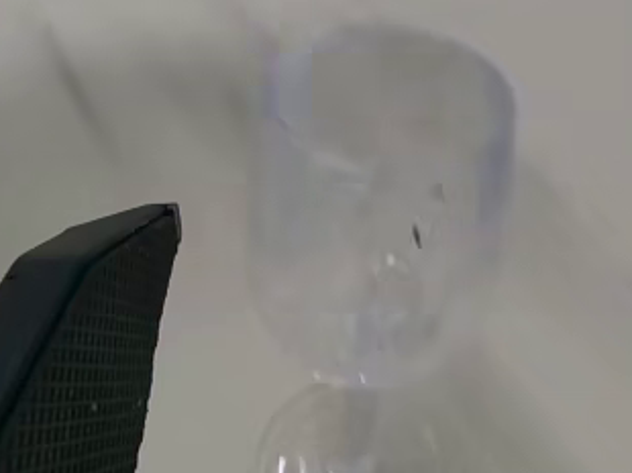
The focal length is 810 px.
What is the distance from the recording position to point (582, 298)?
35.2 centimetres

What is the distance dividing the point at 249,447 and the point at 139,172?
0.520ft

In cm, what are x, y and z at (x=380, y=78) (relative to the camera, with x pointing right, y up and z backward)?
(1.5, 3.7, -18.5)

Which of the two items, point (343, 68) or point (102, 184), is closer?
point (343, 68)

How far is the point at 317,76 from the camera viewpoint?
18.4 cm

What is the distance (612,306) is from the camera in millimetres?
350

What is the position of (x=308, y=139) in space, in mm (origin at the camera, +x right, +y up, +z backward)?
(-1, 21, -169)

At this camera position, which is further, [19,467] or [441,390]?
[441,390]

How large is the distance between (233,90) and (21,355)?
391 millimetres

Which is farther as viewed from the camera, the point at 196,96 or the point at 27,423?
the point at 196,96

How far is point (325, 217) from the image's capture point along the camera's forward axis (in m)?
0.176

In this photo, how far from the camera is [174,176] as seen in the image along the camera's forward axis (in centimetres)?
39.9

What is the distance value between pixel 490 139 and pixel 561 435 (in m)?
0.174

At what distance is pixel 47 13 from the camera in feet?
1.627

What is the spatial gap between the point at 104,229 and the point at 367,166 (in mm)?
85

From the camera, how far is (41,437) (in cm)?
6.8

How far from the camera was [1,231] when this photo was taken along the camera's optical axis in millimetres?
374

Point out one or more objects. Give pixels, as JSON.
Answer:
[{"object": "glass", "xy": [380, 213]}]
